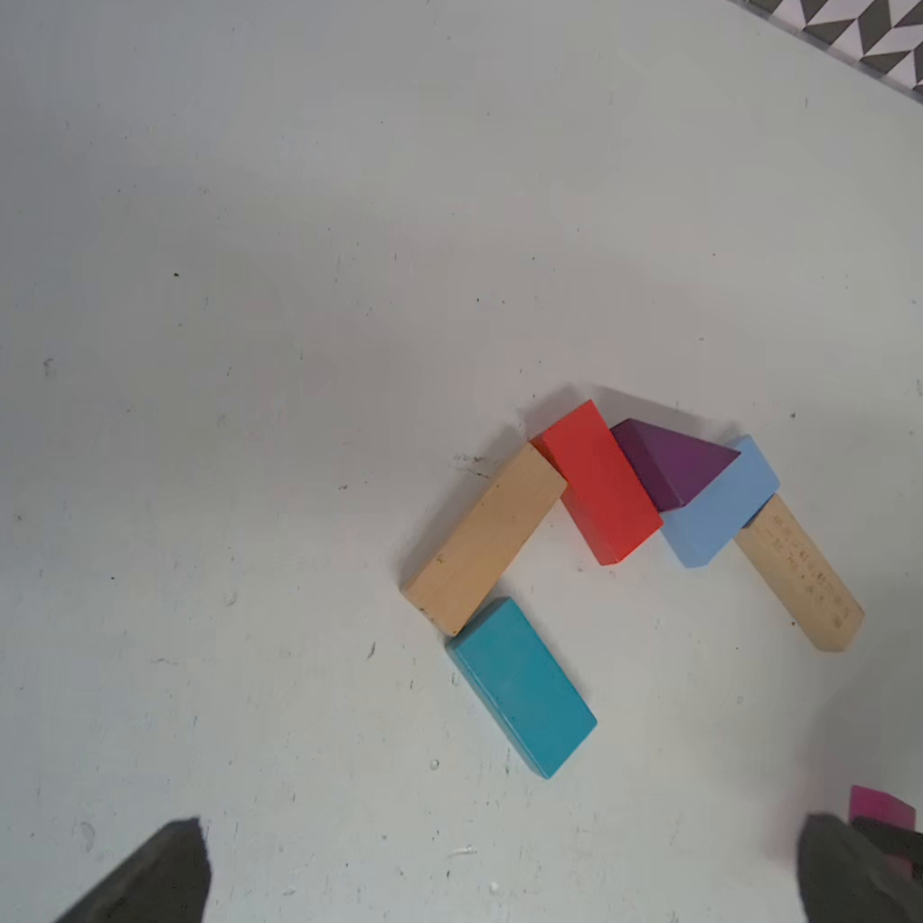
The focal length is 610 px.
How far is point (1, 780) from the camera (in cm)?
18.2
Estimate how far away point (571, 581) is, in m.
0.26
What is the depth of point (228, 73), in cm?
25.1
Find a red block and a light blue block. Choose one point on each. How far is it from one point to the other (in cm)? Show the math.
Red block: pixel (608, 503), depth ≈ 25.6 cm
Light blue block: pixel (500, 654), depth ≈ 22.9 cm
Gap across the image ≈ 7.1 cm
Depth gap = 25.6 − 22.9 = 2.7 cm
Total distance = √(gap across the image² + depth gap²) = √(7.1² + 2.7²) = 7.6 cm
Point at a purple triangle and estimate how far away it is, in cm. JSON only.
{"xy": [674, 461], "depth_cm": 25.5}
